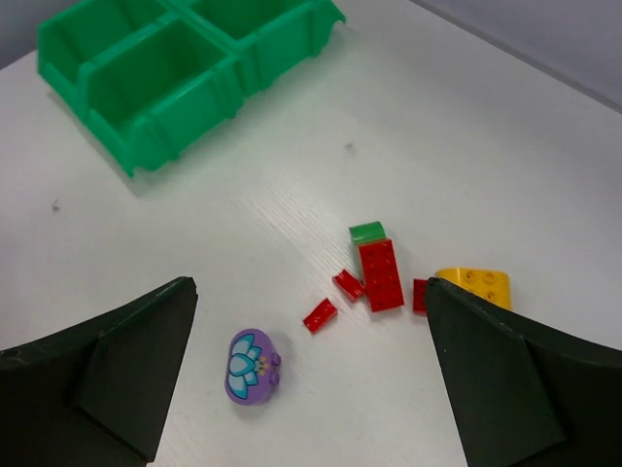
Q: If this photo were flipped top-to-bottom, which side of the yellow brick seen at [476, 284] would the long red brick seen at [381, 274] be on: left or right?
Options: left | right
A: left
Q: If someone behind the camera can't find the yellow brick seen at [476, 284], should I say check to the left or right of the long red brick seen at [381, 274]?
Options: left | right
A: right
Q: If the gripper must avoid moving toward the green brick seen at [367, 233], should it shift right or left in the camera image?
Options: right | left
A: left
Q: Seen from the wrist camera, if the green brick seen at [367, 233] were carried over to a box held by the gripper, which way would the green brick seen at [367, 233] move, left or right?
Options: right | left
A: left
